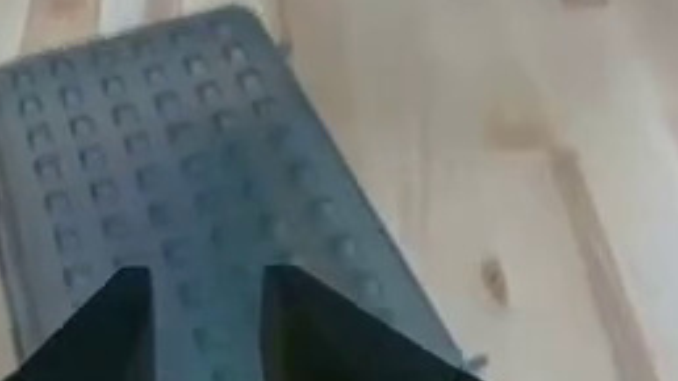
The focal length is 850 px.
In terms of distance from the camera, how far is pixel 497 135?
0.413 meters

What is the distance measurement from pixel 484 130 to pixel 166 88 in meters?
0.157

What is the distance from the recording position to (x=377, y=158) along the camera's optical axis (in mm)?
399

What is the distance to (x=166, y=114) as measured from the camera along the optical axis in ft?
1.060

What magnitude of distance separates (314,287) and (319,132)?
8.75 inches

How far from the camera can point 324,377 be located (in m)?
0.085

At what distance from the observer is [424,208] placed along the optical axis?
383 mm

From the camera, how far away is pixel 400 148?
404mm

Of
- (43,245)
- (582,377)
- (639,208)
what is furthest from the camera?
(639,208)

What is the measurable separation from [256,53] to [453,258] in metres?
0.116

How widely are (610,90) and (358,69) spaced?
11.6 cm

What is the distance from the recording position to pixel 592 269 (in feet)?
1.212

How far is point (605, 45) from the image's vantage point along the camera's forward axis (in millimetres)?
454

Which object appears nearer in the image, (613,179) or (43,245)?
(43,245)

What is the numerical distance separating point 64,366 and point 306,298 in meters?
0.032

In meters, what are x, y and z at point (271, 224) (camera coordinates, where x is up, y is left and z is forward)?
(-0.011, 0.024, 0.293)

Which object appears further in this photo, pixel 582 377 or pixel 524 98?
pixel 524 98

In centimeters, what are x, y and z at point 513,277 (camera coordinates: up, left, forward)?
(-3.4, -6.6, 36.4)

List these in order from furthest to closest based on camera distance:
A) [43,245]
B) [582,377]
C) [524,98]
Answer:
[524,98]
[582,377]
[43,245]

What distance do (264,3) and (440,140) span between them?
0.424 ft

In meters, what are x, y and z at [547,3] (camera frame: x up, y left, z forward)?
(0.097, -0.104, 0.473)

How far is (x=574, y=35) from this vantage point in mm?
459
